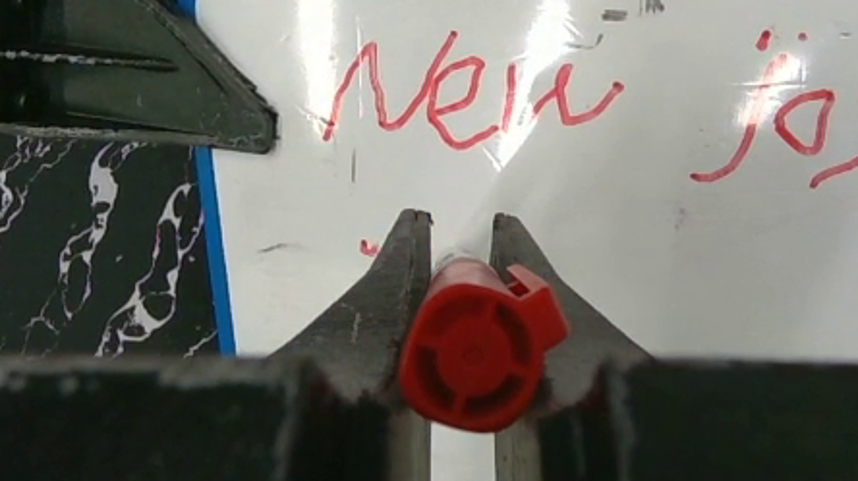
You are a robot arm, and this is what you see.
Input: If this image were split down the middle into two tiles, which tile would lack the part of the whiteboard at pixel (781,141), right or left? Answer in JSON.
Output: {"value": "left"}
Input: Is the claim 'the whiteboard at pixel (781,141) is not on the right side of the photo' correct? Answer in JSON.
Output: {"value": "no"}
